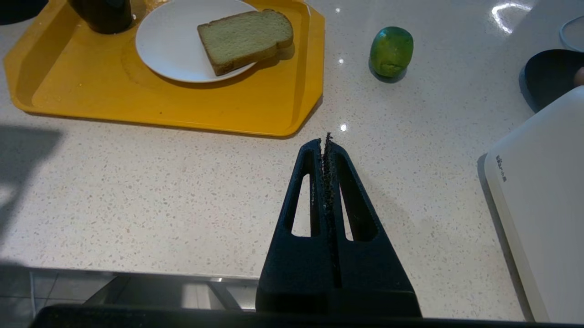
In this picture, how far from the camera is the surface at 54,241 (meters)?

0.307 m

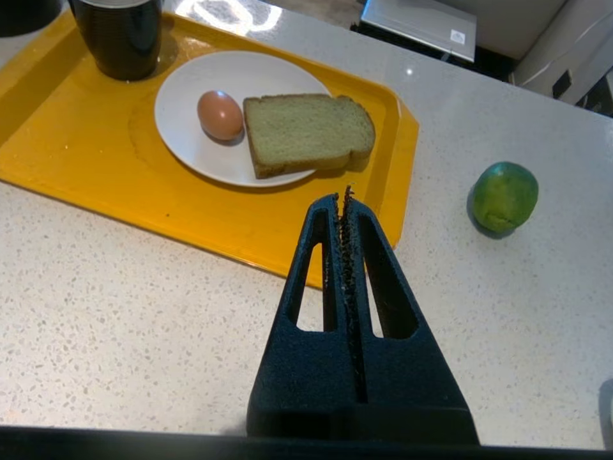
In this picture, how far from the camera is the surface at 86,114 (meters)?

0.425 m

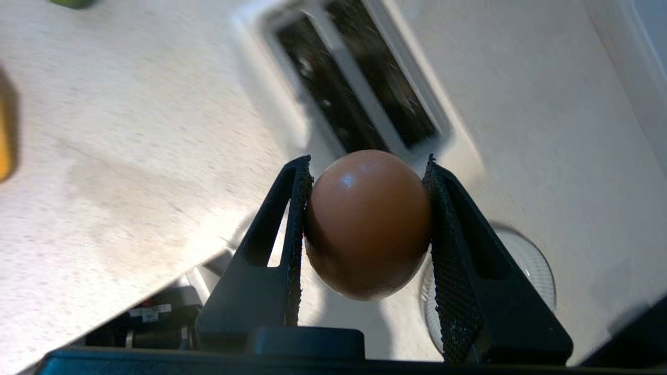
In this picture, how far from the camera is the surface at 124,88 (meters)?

0.368 m

